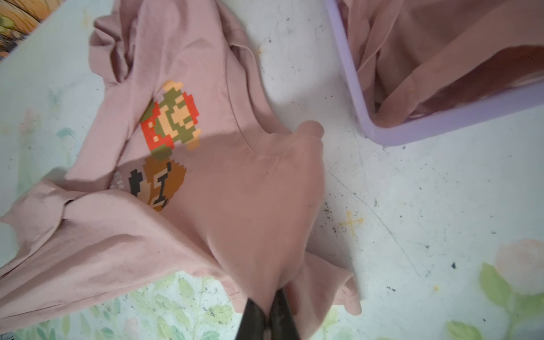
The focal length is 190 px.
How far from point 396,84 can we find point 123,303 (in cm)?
48.8

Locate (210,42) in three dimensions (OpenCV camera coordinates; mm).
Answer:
(-66, -149, 221)

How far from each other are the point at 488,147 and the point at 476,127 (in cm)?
1.9

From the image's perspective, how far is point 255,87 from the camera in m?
0.22

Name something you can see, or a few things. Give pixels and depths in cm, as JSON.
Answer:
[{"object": "basket", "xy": [441, 129], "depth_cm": 10.9}]

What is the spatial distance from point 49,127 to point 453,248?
640mm

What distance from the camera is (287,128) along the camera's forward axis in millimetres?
218

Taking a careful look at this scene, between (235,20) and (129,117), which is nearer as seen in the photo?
(235,20)

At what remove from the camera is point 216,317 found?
0.899ft

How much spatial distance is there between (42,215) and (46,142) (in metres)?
0.14

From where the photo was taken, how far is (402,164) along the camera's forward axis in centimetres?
18.6

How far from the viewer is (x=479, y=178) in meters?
0.17

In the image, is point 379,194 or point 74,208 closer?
point 379,194

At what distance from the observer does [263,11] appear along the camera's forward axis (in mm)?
217

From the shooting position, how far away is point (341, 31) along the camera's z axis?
12.0 cm

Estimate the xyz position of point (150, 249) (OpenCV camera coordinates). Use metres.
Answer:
(-0.142, 0.079, 0.233)

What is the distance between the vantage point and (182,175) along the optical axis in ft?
0.85

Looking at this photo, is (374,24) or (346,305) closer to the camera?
(374,24)
